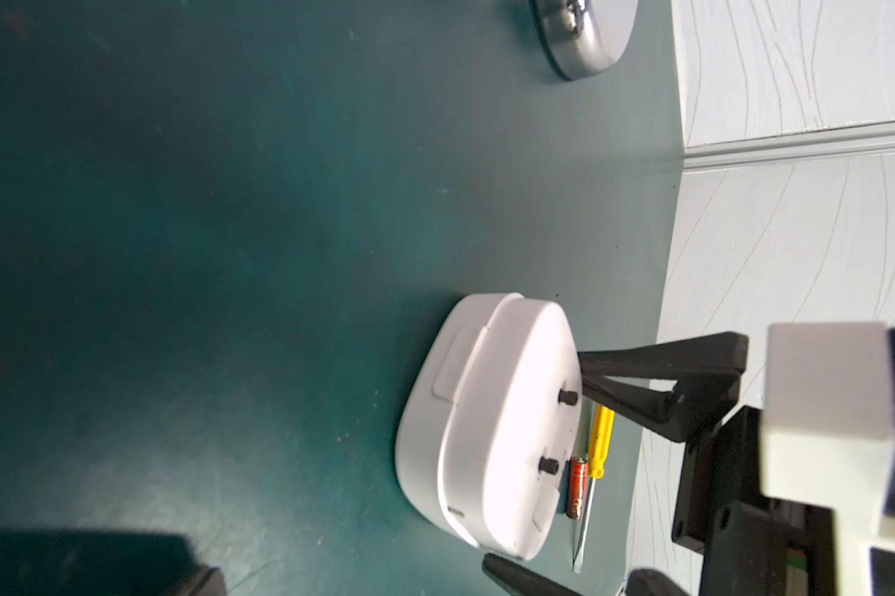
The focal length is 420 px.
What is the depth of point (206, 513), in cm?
9.4
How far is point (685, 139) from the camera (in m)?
0.691
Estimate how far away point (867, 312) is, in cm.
59.3
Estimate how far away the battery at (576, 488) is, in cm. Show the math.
Real size ≈ 4.9 cm
Edges: (574, 519), (580, 457)
Size in the image = sqrt((580 - 574)^2 + (519 - 457)^2) = 62 px
Distance from the camera = focal length * real size / size in the image = 420 * 4.9 / 62 = 33.2 cm
